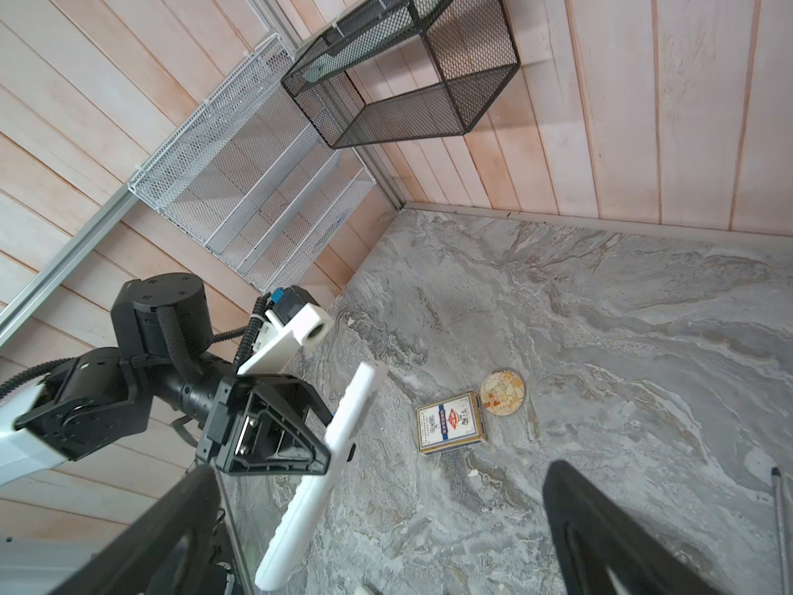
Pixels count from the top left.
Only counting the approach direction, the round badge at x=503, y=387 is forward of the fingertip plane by 11 inches.
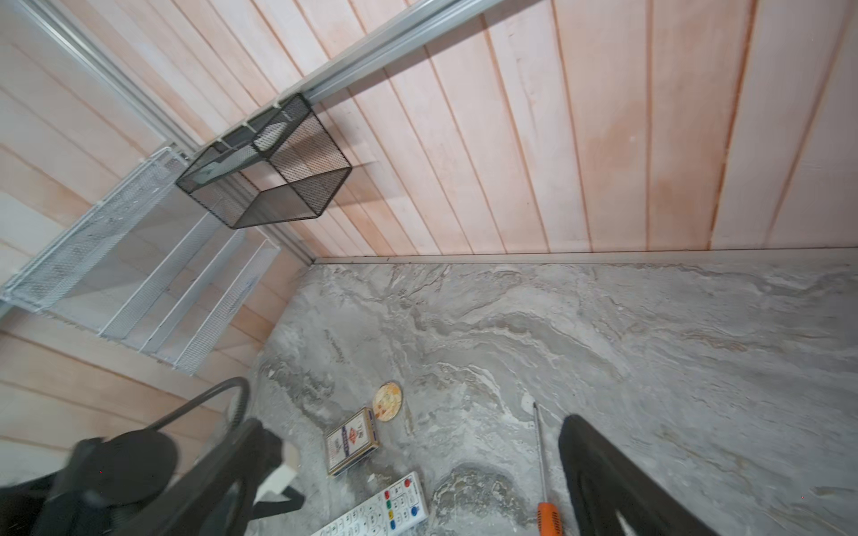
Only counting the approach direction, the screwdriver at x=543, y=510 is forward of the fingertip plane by 4 inches.
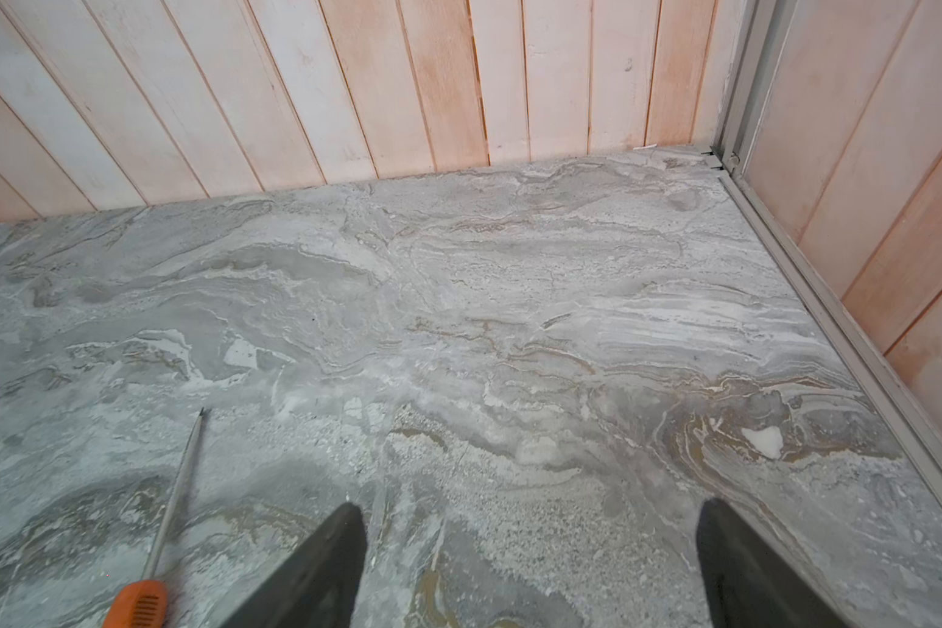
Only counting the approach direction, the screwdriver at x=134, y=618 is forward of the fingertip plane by 2 inches.
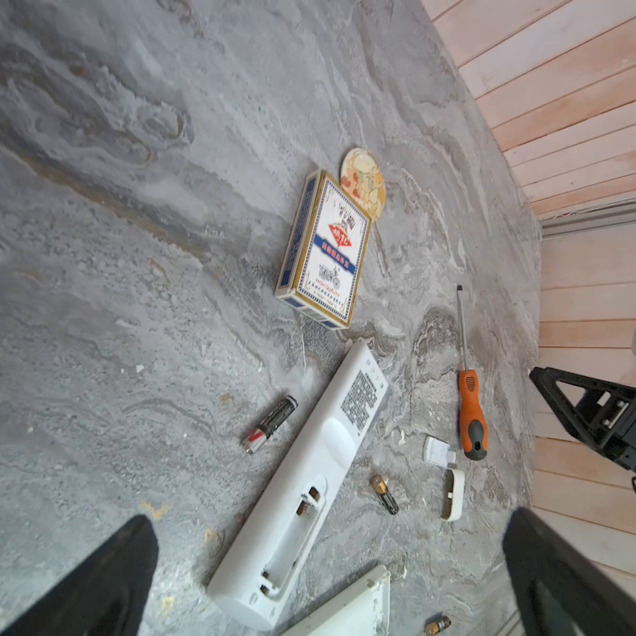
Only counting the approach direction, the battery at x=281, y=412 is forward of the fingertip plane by 5 inches.
